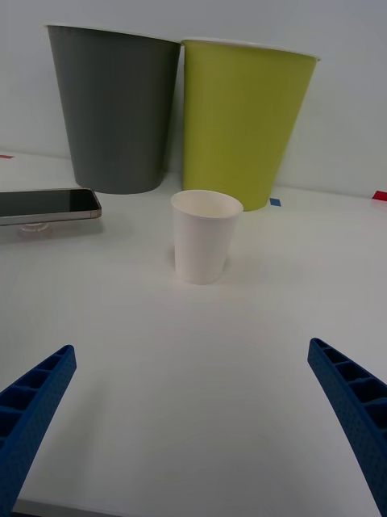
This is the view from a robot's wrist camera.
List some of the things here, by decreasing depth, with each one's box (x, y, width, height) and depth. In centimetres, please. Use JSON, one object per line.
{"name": "dark gray bin", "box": [48, 25, 133, 169], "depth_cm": 44.0}
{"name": "yellow-green bin", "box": [182, 40, 136, 171], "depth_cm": 42.5}
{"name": "smartphone", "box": [0, 188, 102, 38], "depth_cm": 36.9}
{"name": "white paper cup", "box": [171, 190, 72, 94], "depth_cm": 28.5}

